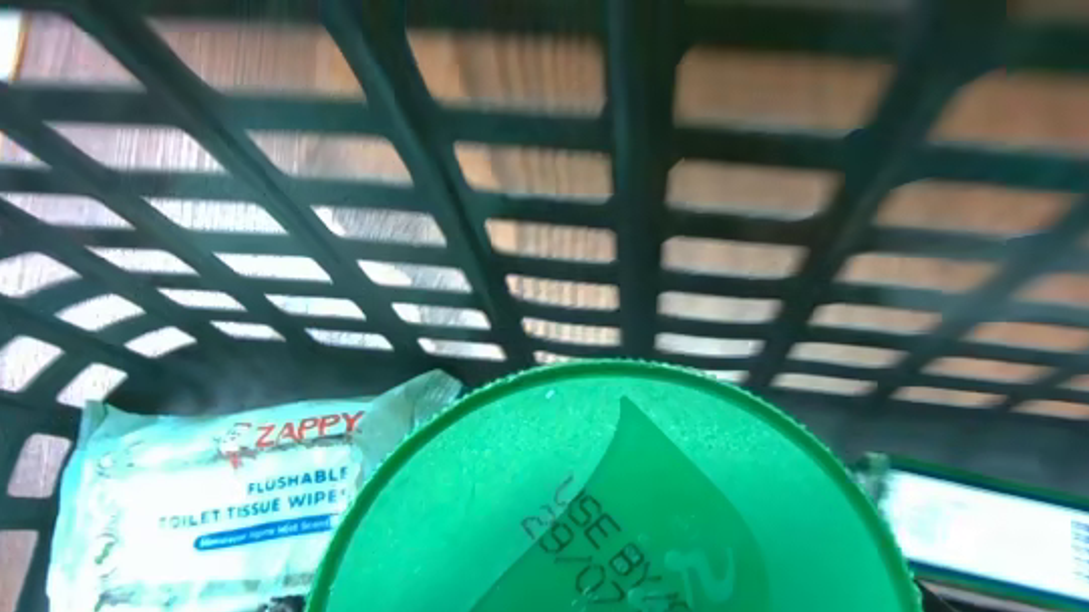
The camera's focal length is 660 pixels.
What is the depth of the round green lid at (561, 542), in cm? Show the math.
Actual span ≈ 6.4 cm
Edges: (333, 542), (892, 542)
Span in pixels = 892 - 333 = 559 px
Depth = focal length × actual span / span in pixels = 660 × 6.4 / 559 = 7.6 cm
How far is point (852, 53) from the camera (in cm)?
8.0
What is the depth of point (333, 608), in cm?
7.5
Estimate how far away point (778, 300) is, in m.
0.144
